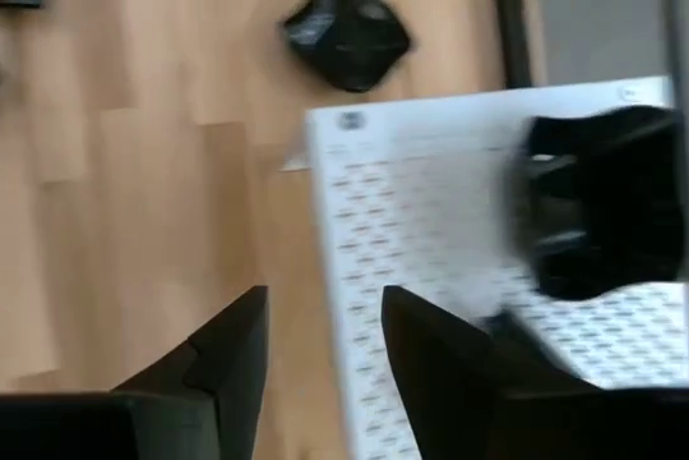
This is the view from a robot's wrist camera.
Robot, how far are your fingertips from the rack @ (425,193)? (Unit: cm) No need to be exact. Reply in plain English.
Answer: The distance separating the rack @ (425,193) from the fingertips is 13 centimetres.
